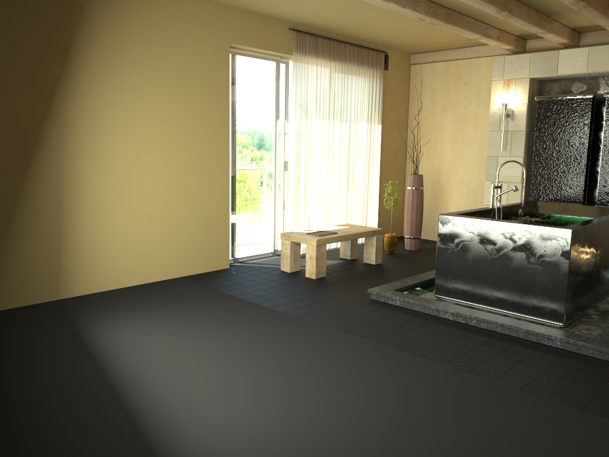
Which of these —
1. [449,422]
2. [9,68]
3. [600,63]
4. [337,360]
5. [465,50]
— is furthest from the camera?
[465,50]

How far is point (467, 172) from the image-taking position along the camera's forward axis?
23.5 ft

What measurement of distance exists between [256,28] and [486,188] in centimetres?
342

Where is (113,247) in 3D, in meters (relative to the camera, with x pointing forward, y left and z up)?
(4.66, 1.68, -0.24)

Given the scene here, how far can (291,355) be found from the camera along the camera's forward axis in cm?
329

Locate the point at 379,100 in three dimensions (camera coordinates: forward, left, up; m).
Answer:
(7.13, -1.01, 1.63)

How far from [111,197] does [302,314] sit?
6.46 ft

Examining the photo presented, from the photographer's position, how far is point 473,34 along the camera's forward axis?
5572 millimetres

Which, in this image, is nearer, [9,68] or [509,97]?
[9,68]

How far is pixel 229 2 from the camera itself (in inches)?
200

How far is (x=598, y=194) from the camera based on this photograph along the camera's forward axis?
578 cm

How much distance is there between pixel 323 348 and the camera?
3.42 meters

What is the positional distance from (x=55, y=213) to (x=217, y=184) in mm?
1634

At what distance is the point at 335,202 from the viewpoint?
6707 millimetres

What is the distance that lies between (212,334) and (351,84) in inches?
162

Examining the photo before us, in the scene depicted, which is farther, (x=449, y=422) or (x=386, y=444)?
(x=449, y=422)

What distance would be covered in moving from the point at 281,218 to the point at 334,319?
2.56 m

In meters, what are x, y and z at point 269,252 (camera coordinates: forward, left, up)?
(6.25, 0.42, -0.37)

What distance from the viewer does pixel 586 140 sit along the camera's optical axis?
5826mm

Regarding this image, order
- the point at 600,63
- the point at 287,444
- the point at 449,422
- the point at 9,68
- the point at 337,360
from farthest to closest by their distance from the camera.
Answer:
the point at 600,63 → the point at 9,68 → the point at 337,360 → the point at 449,422 → the point at 287,444

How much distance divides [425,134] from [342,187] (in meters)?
1.68

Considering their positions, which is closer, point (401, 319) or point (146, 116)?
point (401, 319)

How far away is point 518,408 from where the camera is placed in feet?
8.75
